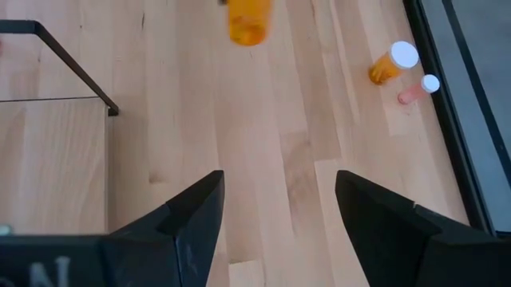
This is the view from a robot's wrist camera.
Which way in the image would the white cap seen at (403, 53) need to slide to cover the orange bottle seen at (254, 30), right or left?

Left

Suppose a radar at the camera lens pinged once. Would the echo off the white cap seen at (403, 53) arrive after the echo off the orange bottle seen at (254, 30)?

Yes

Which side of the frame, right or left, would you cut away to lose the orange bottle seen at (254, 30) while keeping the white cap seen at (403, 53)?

Left

